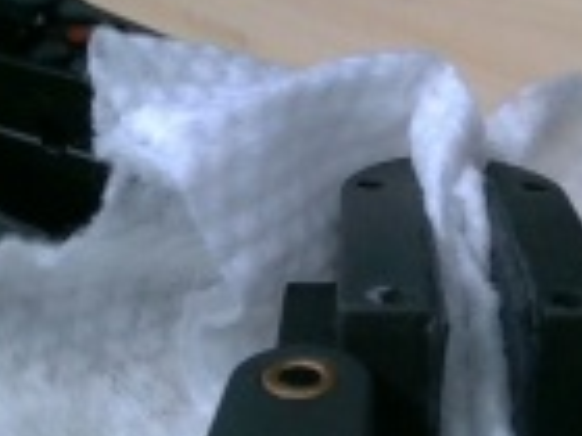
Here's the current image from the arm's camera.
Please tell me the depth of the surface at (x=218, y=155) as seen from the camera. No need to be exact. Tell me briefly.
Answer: The camera is separated from the surface at (x=218, y=155) by 10 cm.
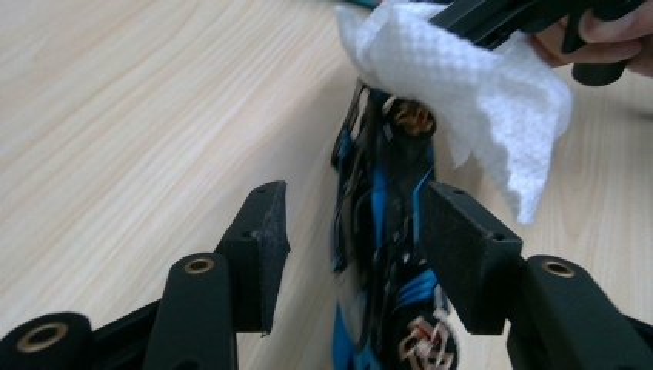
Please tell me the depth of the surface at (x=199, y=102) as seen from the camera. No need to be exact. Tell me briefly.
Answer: The camera is separated from the surface at (x=199, y=102) by 21 cm.
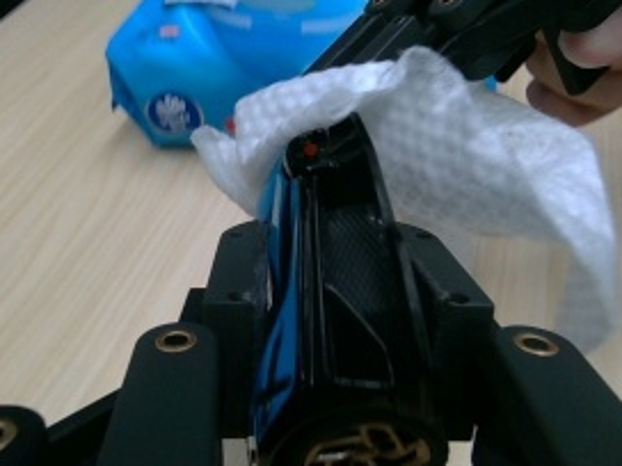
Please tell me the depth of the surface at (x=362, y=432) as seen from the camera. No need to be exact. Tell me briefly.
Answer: The camera is separated from the surface at (x=362, y=432) by 7 cm.
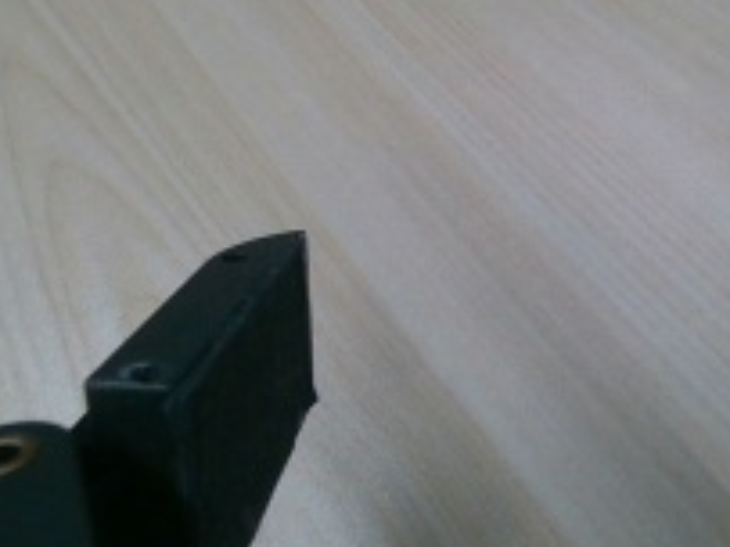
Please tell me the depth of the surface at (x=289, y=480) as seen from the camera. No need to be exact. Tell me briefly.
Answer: The camera is separated from the surface at (x=289, y=480) by 13 cm.
